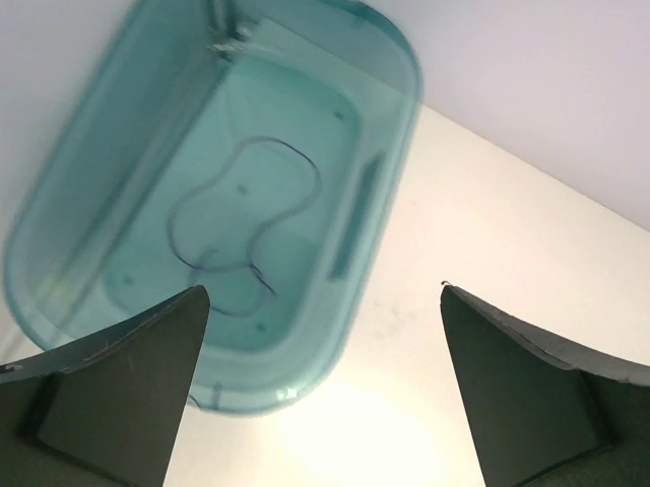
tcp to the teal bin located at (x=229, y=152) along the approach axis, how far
259 mm or so.

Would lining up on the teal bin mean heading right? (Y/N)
N

